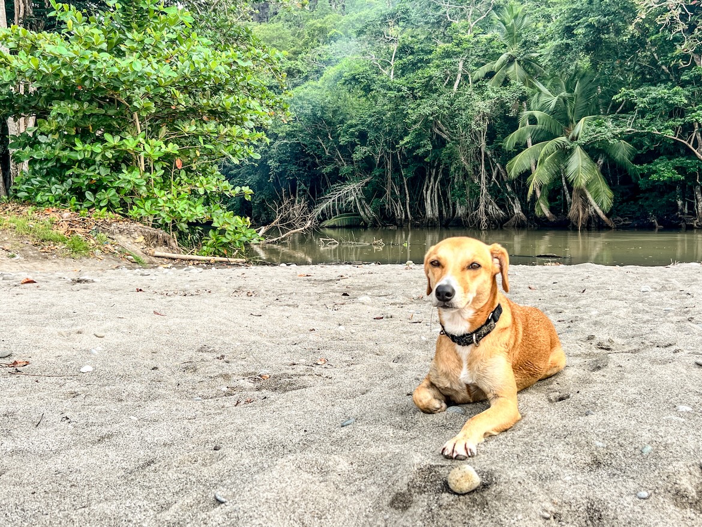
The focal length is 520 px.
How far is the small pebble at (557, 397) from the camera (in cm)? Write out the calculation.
Edge pixels: (547, 398), (570, 394)
Real span ≈ 12.4 cm
Span in the image = √((570 - 547)² + (398 - 394)²) = 23 px
Depth = focal length · real span / span in the image = 520 · 12.4 / 23 = 280.3 cm
